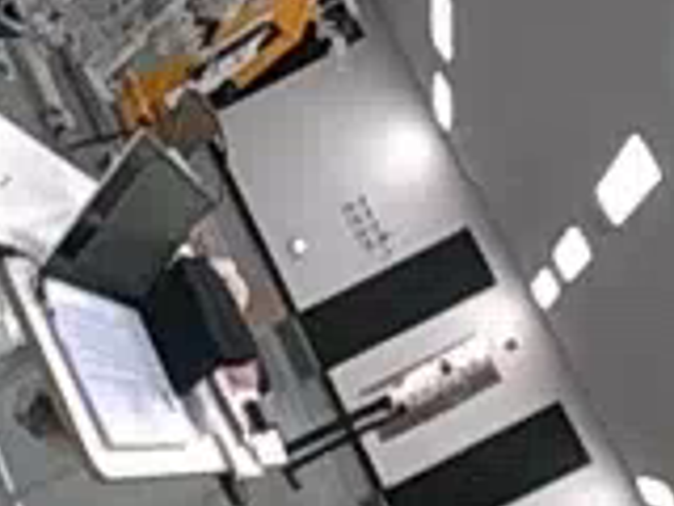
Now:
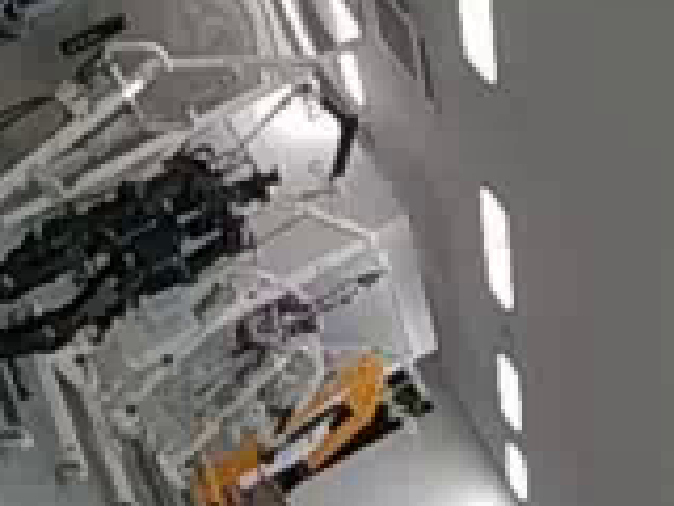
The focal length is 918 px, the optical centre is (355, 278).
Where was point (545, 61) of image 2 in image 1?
out of view
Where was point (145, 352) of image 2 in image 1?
out of view
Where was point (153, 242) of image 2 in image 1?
out of view
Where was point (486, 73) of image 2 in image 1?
out of view
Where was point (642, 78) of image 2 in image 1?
out of view
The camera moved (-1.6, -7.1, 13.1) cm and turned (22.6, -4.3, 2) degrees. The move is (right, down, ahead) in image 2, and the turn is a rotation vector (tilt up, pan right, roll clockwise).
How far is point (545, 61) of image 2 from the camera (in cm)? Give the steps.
Same point in image 1: out of view, so can't triangulate
Depth by eye ≈ 412.4 cm
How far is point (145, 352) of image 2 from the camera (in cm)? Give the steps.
Same point in image 1: out of view, so can't triangulate
Depth by eye ≈ 534.2 cm
